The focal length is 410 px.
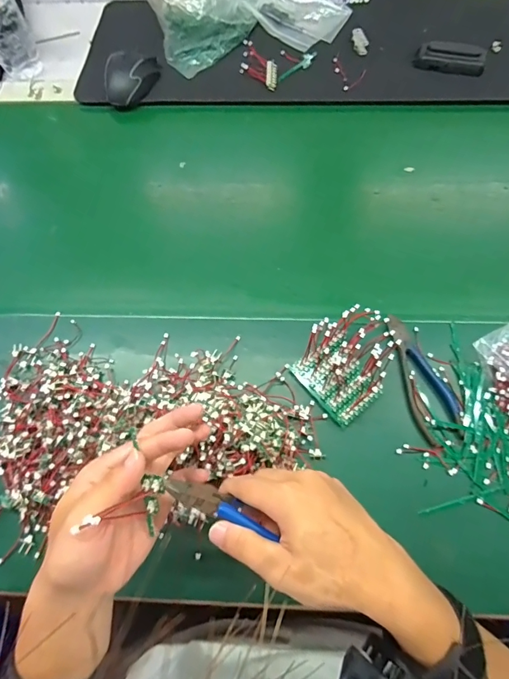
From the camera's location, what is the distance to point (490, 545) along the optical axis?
1.301 feet

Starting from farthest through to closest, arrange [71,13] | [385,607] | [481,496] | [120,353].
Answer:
[71,13]
[120,353]
[481,496]
[385,607]

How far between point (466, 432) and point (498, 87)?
0.58 m

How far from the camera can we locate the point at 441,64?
2.184 ft

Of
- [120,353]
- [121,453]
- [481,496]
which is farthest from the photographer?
[120,353]

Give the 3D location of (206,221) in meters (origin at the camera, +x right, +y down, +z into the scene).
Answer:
(-0.088, -0.217, 0.743)

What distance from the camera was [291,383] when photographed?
18.08 inches

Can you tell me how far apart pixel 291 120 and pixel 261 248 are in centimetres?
21.0

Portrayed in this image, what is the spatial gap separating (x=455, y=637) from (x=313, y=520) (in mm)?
115

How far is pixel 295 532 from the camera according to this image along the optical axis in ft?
0.86

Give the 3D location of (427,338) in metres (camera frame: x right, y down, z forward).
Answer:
(0.207, -0.002, 0.487)

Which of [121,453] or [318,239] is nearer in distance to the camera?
[121,453]

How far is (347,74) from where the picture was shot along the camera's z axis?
2.203ft

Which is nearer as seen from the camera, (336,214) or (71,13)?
(336,214)

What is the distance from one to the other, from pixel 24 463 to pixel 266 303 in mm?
462

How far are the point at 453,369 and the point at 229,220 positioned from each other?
46.0 cm

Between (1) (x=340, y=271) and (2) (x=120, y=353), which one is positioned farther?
(1) (x=340, y=271)

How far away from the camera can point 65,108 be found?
69.3cm

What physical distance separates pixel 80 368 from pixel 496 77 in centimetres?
78.7

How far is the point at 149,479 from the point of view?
289 millimetres

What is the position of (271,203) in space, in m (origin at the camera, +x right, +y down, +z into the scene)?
(0.030, -0.238, 0.707)

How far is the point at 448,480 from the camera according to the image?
413 mm

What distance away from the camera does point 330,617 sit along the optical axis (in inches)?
19.15
